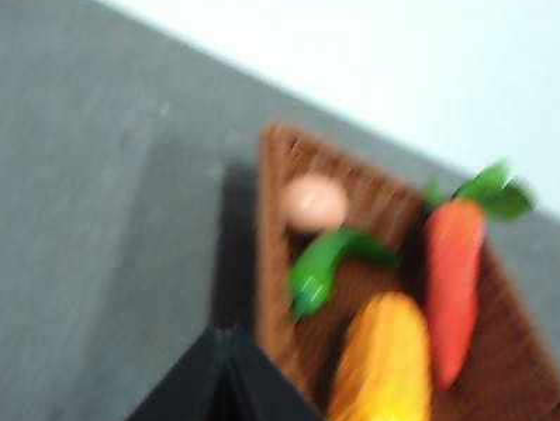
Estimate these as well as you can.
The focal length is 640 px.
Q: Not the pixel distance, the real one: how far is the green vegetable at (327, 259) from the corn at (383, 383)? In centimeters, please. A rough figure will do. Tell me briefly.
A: That's roughly 11 cm.
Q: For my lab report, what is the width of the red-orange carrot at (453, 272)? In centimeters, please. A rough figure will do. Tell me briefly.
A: About 3 cm across.
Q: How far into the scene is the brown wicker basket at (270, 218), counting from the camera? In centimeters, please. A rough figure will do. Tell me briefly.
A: Close to 36 cm.
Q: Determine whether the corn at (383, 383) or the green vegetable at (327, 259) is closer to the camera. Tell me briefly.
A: Closer: the corn
